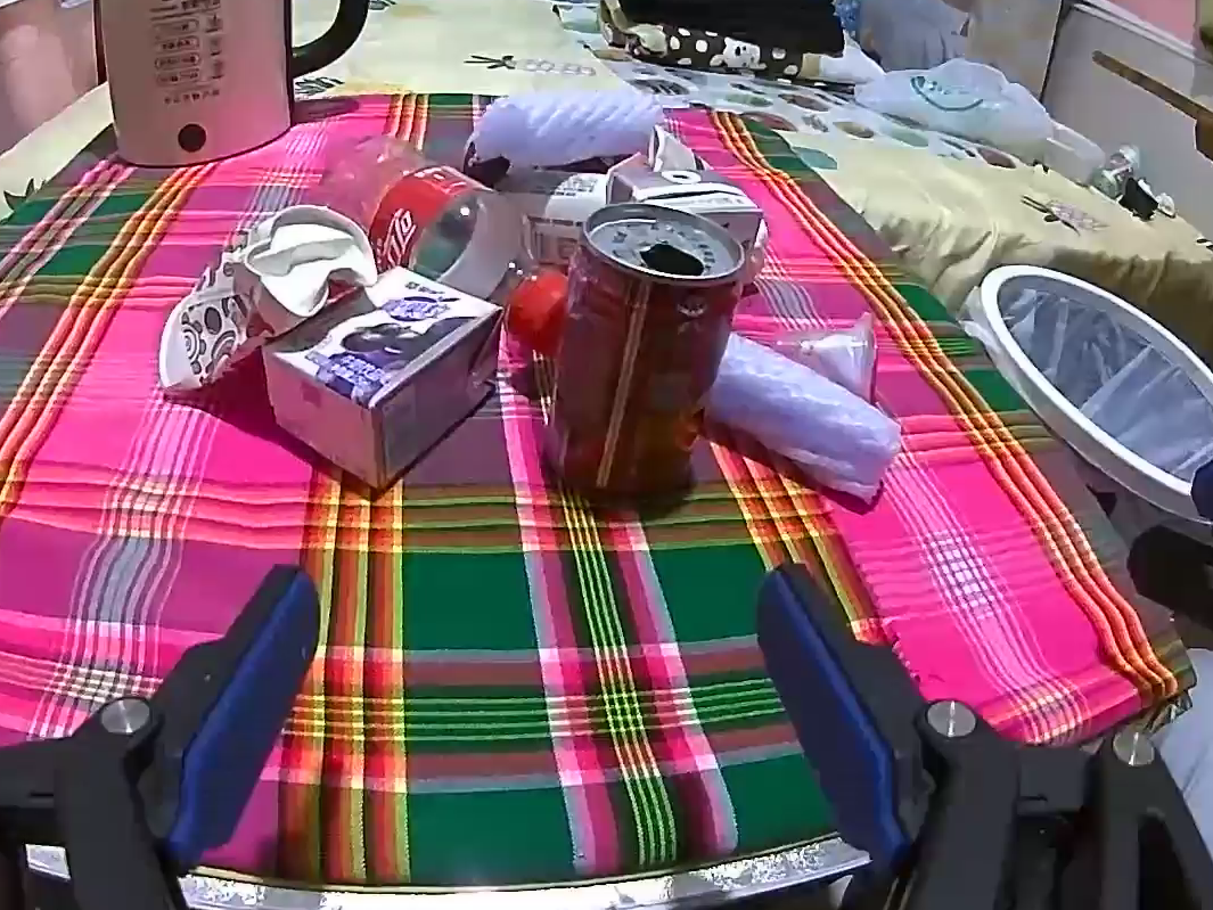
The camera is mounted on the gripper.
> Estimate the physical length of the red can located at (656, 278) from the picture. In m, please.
0.094 m
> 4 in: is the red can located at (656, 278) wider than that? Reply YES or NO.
NO
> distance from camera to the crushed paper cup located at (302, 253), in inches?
8.7 in
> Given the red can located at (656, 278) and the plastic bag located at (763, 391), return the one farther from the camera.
the plastic bag
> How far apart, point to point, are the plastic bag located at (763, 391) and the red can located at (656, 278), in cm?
8.1 cm
